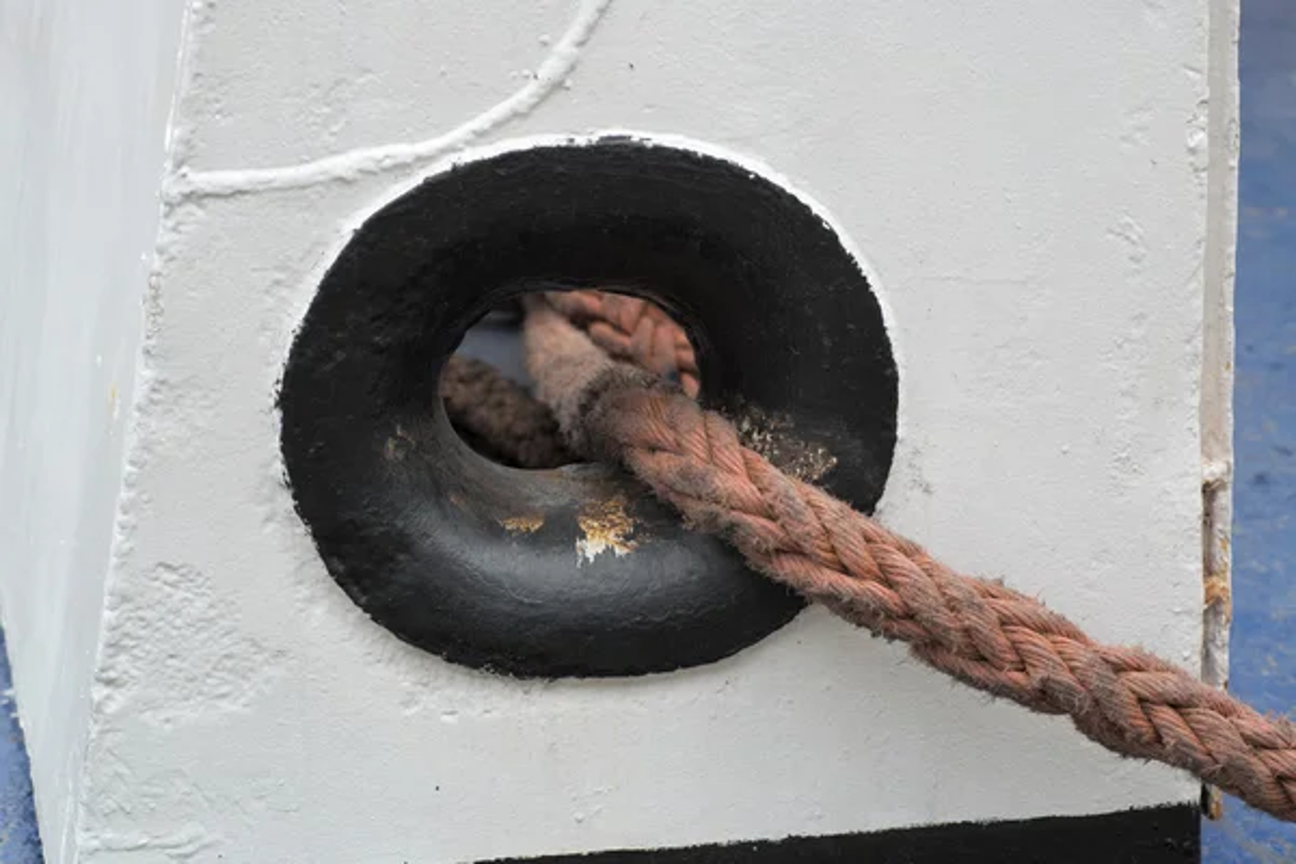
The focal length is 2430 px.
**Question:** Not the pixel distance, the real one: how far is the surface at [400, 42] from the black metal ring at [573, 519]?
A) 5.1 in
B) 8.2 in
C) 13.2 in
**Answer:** C

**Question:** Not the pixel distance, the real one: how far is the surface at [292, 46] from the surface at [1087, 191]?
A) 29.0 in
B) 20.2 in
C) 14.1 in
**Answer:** B

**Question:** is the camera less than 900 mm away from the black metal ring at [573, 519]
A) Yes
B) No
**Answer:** B

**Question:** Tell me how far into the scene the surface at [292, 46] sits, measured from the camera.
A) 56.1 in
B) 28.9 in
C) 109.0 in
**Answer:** A

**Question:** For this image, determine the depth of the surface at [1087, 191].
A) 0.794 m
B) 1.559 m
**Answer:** B

